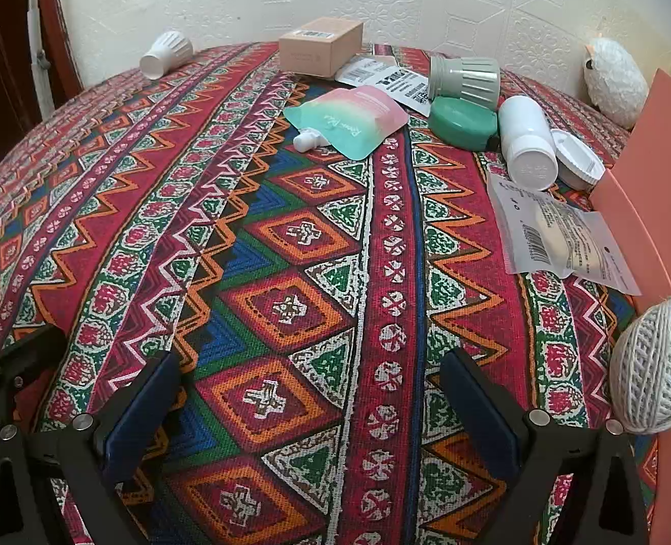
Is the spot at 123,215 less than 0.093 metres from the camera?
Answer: No.
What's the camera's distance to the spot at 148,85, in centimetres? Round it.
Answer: ~30 centimetres.
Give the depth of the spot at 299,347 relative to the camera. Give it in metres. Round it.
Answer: ~0.11 metres.
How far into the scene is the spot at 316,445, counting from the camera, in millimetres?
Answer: ~92 millimetres.
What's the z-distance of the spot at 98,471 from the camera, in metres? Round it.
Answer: ~0.04 metres.
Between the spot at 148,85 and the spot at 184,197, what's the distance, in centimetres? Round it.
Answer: ~29 centimetres.
